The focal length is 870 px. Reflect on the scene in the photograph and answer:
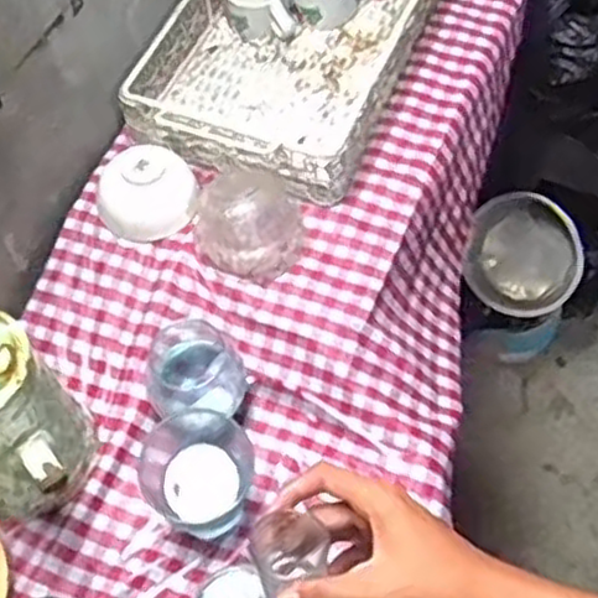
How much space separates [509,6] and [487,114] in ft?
0.48

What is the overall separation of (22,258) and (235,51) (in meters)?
0.37

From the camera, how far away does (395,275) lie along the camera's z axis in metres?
0.90

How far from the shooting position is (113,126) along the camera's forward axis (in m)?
0.97

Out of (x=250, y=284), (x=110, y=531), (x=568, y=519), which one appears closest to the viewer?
(x=110, y=531)

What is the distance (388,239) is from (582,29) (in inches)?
20.40

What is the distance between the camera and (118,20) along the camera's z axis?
3.001 feet

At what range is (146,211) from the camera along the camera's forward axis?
897 mm

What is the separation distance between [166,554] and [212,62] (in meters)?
0.58

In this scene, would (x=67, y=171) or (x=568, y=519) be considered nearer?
(x=67, y=171)

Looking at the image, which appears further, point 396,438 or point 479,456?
point 479,456

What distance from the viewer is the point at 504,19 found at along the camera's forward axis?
1072mm

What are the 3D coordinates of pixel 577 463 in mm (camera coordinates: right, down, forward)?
(483, 283, 1594)

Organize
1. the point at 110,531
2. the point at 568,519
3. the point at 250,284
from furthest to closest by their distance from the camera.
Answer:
the point at 568,519 > the point at 250,284 > the point at 110,531

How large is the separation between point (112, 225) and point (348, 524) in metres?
0.48

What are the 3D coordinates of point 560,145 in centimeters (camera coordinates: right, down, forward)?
(41.8, -24.8, 141.8)

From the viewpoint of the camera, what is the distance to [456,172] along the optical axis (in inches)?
39.48

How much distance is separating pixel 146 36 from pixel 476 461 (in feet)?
3.12

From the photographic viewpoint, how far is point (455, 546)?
51.8 centimetres

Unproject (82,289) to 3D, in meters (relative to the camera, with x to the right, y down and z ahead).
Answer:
(-0.228, -0.010, 0.906)

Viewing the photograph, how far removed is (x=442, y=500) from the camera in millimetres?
807

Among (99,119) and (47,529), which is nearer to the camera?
(47,529)

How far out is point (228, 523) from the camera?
2.608ft
